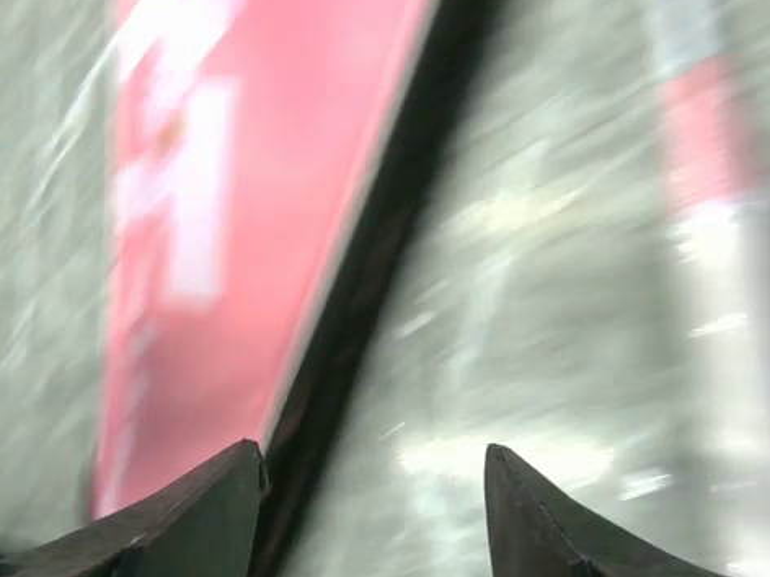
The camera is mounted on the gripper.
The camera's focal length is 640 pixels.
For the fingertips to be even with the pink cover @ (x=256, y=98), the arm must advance 16 cm.
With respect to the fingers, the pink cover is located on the left.
